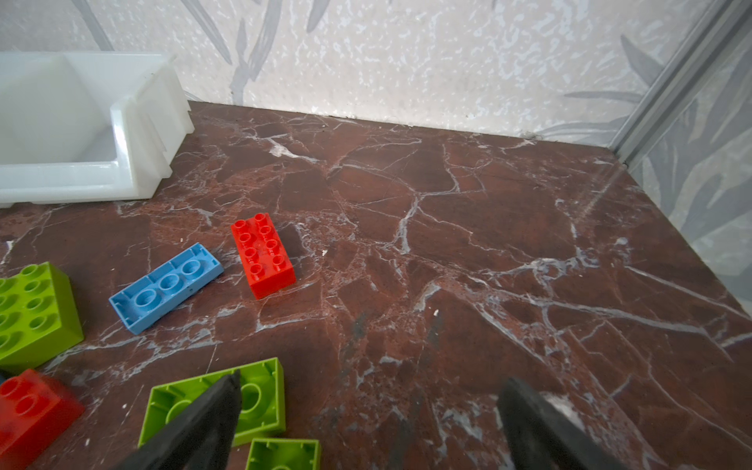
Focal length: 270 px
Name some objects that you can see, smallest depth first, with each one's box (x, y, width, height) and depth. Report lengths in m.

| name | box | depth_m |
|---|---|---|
| green toy brick | [138, 358, 148, 89] | 0.138 |
| blue toy brick | [110, 243, 114, 91] | 0.176 |
| red toy brick | [231, 213, 65, 86] | 0.194 |
| white plastic bin | [0, 52, 194, 155] | 0.296 |

